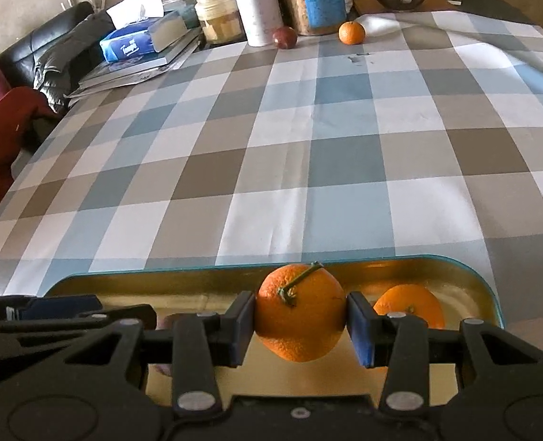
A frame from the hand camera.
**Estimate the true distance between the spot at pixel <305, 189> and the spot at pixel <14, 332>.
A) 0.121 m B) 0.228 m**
B

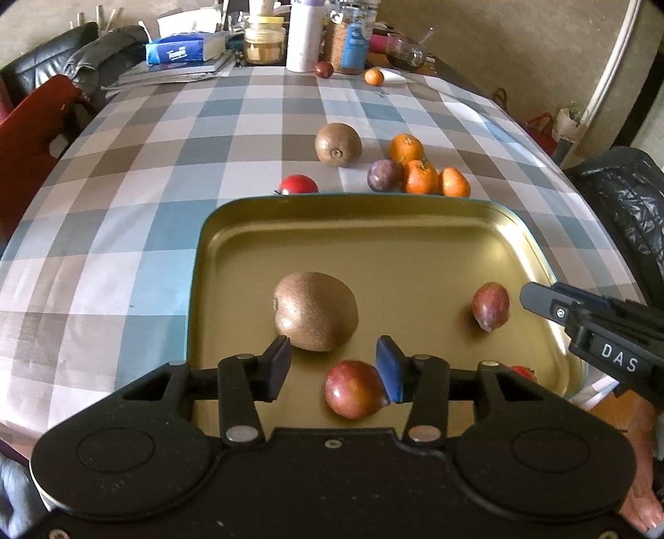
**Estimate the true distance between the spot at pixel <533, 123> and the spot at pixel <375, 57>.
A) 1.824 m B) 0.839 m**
A

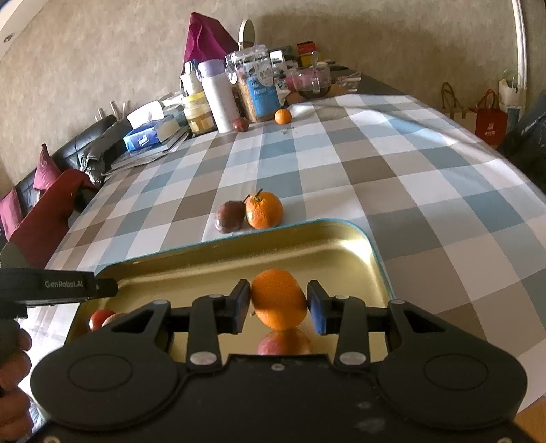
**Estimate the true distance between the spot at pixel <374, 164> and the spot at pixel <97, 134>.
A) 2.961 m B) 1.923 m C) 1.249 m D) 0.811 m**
B

